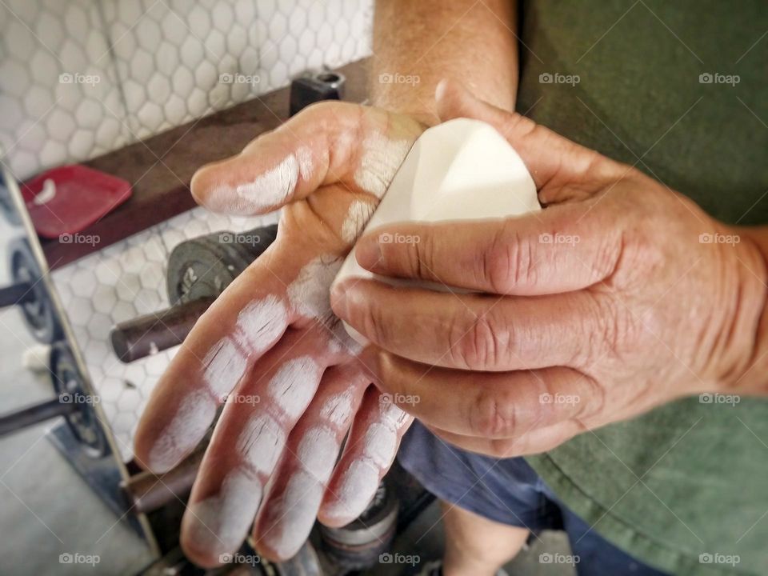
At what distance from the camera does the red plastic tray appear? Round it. approx. 0.79 metres
